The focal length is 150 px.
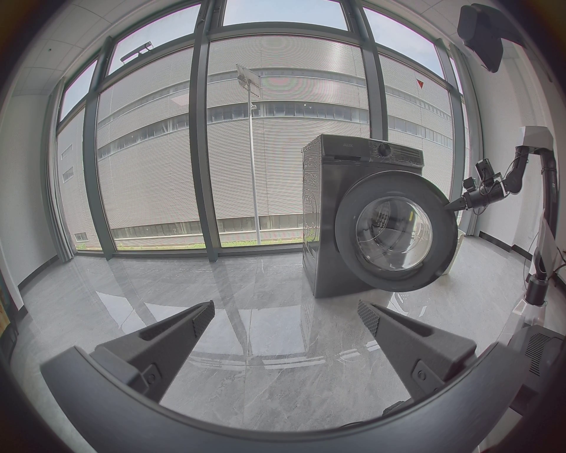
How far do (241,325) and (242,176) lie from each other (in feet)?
3.402

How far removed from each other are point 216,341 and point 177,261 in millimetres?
966

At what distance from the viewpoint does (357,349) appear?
19.82 inches

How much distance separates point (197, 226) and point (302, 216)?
93.6 centimetres

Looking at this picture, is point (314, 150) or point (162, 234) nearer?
point (314, 150)

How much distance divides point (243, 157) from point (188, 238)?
894 millimetres

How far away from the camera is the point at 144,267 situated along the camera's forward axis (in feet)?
3.604

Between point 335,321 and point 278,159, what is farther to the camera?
point 278,159

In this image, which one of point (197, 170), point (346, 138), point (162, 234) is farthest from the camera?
point (162, 234)

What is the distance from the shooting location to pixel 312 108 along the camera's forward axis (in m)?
1.034

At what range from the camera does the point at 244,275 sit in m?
1.060

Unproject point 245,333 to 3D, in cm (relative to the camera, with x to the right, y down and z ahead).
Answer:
(-17.1, 50.5, 61.8)

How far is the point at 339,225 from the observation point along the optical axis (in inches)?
24.46

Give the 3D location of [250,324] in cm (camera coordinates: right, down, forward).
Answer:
(-15.4, 48.5, 67.0)

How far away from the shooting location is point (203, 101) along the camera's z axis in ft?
2.958

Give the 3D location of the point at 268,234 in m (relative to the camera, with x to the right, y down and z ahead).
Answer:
(-0.123, 0.077, 1.359)

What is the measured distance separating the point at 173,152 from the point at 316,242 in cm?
130.2

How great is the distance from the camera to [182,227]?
1.268 metres

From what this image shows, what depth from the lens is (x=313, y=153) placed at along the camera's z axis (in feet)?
2.103

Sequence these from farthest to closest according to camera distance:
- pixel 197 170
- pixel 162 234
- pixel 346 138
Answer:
pixel 162 234
pixel 197 170
pixel 346 138

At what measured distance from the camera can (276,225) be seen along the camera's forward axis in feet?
4.381

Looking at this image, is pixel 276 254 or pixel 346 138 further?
pixel 276 254

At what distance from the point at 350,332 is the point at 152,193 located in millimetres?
1786
